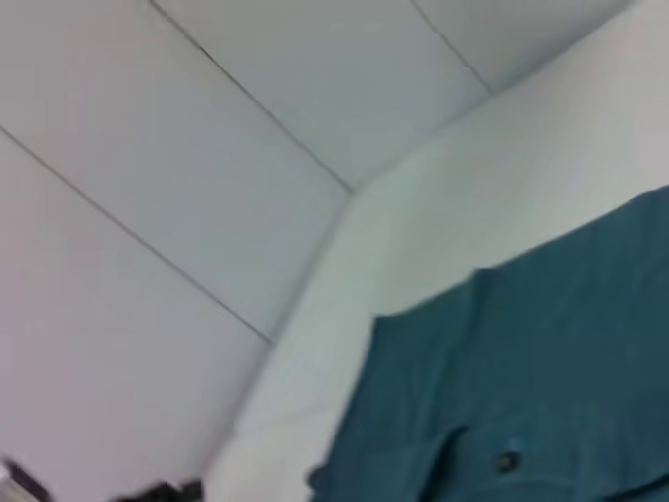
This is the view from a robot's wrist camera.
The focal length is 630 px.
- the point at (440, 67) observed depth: 107.5 centimeters
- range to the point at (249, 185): 123.4 centimeters
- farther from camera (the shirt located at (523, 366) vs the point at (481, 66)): The point at (481, 66)
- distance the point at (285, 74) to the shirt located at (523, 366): 83.5 centimeters
